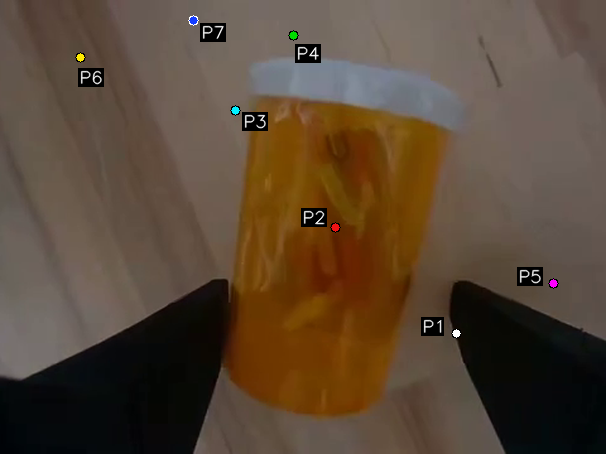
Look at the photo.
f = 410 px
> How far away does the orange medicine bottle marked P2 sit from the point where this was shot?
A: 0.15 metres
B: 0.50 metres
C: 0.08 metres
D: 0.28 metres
C: 0.08 metres
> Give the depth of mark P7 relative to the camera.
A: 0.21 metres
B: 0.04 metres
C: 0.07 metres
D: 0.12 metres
D: 0.12 metres
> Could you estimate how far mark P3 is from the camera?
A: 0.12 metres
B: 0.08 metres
A: 0.12 metres
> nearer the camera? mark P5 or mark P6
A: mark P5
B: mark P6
A: mark P5
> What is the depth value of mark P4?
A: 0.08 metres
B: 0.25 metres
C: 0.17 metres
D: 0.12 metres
D: 0.12 metres
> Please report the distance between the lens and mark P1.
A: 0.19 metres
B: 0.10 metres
B: 0.10 metres
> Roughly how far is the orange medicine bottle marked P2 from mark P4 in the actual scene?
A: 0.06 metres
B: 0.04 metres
A: 0.06 metres
